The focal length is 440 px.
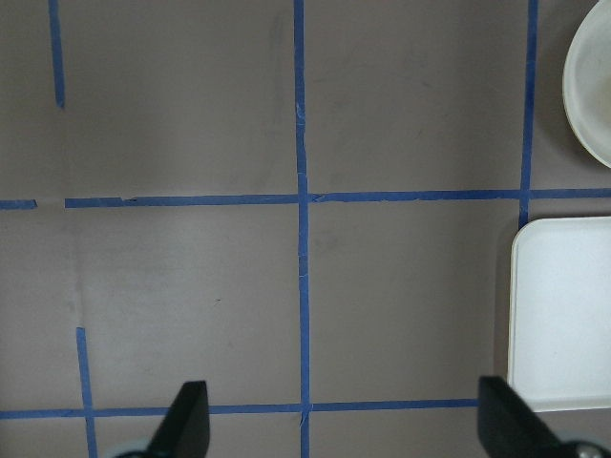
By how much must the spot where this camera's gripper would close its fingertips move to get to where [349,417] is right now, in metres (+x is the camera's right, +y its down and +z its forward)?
(0.037, 0.160, 0.352)

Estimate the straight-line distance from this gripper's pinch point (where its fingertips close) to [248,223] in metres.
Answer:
0.33

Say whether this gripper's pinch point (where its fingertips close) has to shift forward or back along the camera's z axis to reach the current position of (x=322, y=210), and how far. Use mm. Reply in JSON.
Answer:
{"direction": "forward", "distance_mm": 314}

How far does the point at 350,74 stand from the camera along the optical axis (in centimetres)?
45.3

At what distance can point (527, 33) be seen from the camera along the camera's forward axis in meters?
0.45

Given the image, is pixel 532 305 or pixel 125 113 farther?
pixel 532 305

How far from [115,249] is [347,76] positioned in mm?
305

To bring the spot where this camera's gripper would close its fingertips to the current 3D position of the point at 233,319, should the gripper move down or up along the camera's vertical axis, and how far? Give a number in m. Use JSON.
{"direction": "down", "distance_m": 0.042}

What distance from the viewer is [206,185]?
0.47 meters

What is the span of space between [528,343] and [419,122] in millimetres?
276

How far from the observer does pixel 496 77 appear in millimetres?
456

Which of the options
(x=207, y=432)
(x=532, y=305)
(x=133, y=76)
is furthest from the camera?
(x=532, y=305)

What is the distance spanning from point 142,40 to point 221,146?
13.0cm

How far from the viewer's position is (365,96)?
0.46 m

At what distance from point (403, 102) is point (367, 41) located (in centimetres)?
7.1

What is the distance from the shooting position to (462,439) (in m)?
0.52

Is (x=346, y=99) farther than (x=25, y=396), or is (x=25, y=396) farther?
(x=25, y=396)

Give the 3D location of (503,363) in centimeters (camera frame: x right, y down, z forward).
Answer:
(22.3, 15.3, 50.5)

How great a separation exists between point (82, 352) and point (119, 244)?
0.433ft

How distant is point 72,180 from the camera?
0.47m

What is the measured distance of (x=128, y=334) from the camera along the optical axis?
19.35 inches

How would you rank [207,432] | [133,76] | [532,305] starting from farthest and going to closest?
[532,305] > [133,76] > [207,432]

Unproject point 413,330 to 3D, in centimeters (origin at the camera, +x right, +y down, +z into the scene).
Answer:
(11.9, 11.4, 49.7)

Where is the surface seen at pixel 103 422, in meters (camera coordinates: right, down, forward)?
(-0.234, 0.222, 0.507)

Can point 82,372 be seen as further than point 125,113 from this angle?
Yes

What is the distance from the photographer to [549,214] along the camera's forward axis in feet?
1.57

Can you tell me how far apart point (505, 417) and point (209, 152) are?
15.60 inches
